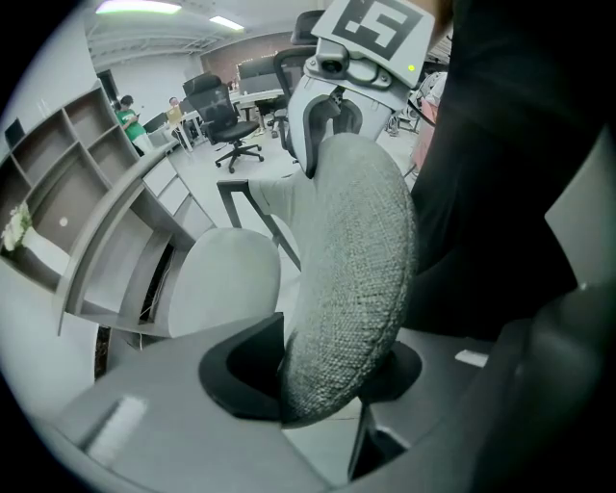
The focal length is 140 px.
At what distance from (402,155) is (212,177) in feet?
8.995

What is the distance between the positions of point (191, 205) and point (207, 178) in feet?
3.668

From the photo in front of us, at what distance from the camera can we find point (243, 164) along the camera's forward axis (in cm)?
164.6

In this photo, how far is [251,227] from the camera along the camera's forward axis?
1.119 m

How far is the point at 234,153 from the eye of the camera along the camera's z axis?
5.076 feet

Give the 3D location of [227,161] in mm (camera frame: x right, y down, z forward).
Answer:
(-1130, -1195, 1736)

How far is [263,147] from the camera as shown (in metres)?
1.871

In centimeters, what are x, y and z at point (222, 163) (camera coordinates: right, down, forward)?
(-120.1, -117.0, 172.8)

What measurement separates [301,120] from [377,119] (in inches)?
3.18

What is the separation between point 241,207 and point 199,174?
118.1 centimetres

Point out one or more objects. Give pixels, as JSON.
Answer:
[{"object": "padded backrest", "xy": [352, 280]}]

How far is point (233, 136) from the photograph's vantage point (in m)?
1.208

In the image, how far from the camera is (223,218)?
1179 millimetres

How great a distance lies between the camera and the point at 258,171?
152.4 cm

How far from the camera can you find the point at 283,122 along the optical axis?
2.903 ft
